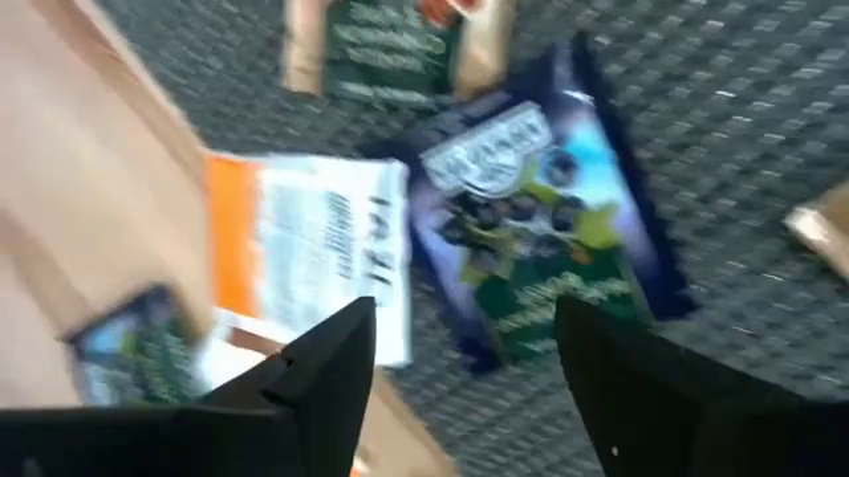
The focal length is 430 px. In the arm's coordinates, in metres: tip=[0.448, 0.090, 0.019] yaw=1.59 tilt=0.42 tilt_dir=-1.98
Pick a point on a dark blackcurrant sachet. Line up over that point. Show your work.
Dark blackcurrant sachet: pixel (535, 224)
Going straight down, the gripper lands at: (492, 290)
Offset right in the picture ~ 0.011 m
Offset up in the picture ~ 0.020 m
Picture right, in the arm's axes = (cos(yaw), sin(yaw)) = (cos(1.59), sin(1.59)) = (-0.019, 1.000)
Picture up, in the arm's axes = (-sin(yaw), cos(yaw)) = (-1.000, -0.019)
Move = offset right * picture right + offset up * picture up = 0.011 * (-0.019, 1.000) + 0.020 * (-1.000, -0.019) = (-0.020, 0.011) m
New position = tip + move = (0.448, 0.090) + (-0.020, 0.011) = (0.428, 0.101) m
Distance to move = sqrt((-0.020)**2 + 0.011**2) = 0.023 m
Lined up before moving (within 0.02 m)? 0.023 >= 0.02, so no
